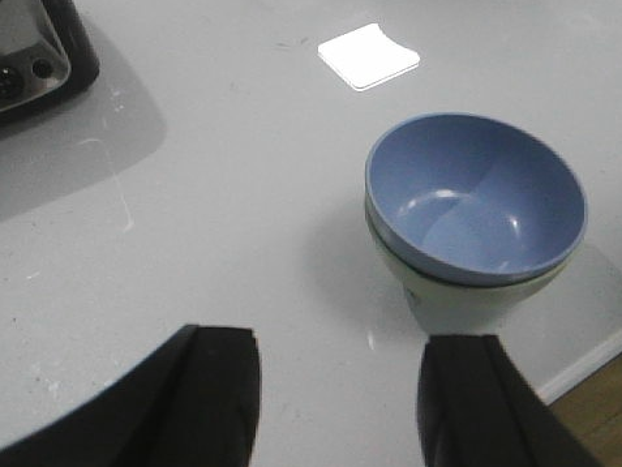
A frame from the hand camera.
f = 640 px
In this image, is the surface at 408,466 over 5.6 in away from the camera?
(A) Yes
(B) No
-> (A) Yes
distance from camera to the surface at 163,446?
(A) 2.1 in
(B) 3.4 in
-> (B) 3.4 in
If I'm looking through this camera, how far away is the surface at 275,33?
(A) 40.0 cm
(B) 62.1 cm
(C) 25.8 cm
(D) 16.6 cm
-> (B) 62.1 cm
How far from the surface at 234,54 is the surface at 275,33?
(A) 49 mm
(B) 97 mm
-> (A) 49 mm
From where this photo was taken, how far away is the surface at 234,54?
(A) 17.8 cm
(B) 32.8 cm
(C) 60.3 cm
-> (C) 60.3 cm
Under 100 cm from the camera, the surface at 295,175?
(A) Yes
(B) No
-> (A) Yes
